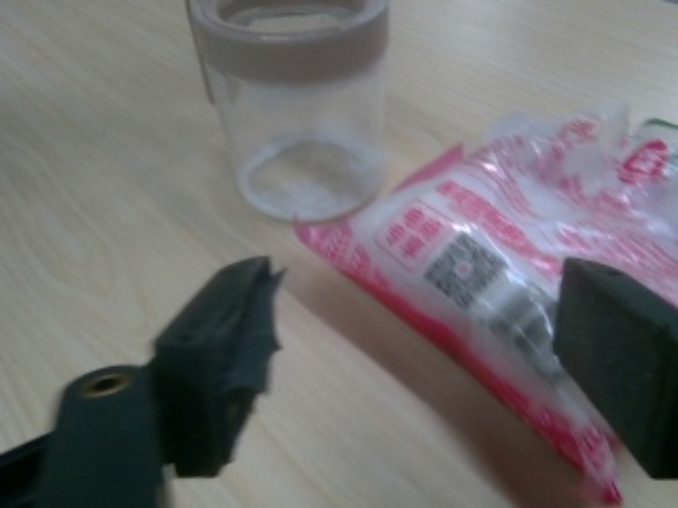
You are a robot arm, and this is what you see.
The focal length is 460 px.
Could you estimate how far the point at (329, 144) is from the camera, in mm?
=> Depth: 201 millimetres.
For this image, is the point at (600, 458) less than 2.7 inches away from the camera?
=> no
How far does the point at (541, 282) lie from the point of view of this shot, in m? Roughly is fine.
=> Estimated at 0.14 metres.
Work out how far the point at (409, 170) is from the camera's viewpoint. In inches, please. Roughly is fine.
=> Maybe 10 inches.
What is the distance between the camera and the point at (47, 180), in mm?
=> 267 millimetres from the camera.
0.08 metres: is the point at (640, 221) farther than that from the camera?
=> yes
